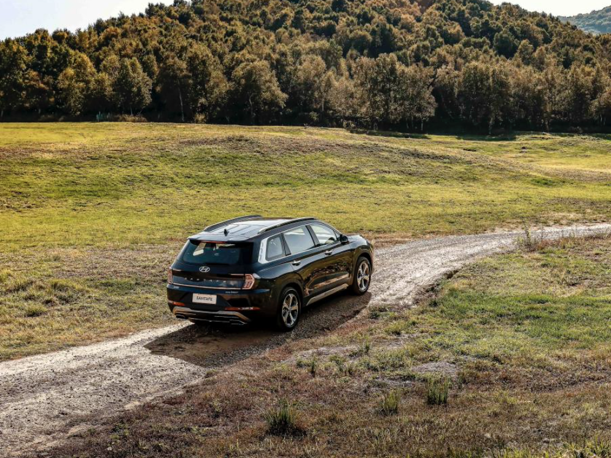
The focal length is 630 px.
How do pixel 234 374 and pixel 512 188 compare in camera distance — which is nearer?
pixel 234 374

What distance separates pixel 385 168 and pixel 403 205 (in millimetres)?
13251

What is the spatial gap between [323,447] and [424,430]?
1.18 meters

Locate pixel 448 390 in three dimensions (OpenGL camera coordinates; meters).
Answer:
(2.19, -2.47, -9.39)

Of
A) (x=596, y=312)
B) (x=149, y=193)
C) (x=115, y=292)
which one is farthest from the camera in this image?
(x=149, y=193)

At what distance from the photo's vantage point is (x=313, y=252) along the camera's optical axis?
49.2 feet

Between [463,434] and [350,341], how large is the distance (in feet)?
19.5

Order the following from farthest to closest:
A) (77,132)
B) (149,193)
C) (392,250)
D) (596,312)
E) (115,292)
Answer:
(77,132) > (149,193) > (392,250) > (115,292) > (596,312)

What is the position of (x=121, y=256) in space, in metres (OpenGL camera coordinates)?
(-6.26, -0.95, -22.80)

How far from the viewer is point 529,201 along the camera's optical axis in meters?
37.4

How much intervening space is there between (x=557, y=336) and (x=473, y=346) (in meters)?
1.94

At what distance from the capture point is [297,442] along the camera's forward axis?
759 centimetres

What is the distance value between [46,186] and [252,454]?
34424 millimetres

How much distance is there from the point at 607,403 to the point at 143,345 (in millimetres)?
9231

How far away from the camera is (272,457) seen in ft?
23.5

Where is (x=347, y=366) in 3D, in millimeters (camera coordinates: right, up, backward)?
(746, -2397, -10971)

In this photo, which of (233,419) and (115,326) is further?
(115,326)

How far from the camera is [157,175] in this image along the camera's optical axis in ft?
140

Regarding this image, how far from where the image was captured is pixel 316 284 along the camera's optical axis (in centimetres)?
1491

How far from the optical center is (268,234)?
13.8 m

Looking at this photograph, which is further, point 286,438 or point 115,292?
point 115,292

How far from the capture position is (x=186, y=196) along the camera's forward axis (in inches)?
1497

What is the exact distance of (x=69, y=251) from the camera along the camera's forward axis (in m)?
23.6
